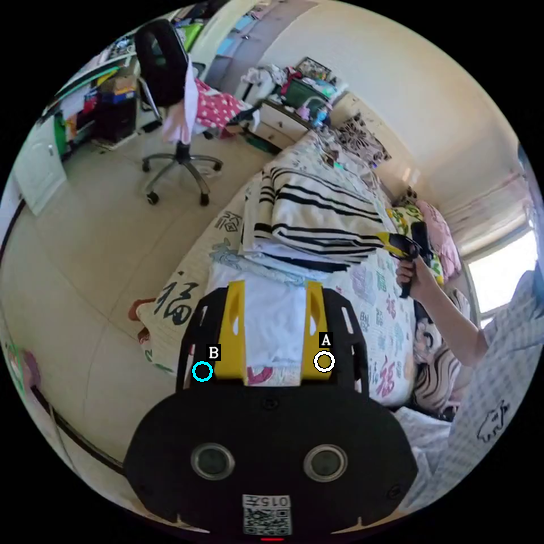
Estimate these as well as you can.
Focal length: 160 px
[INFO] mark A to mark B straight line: 56 mm
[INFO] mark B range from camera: 60 mm
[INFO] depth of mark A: 65 mm
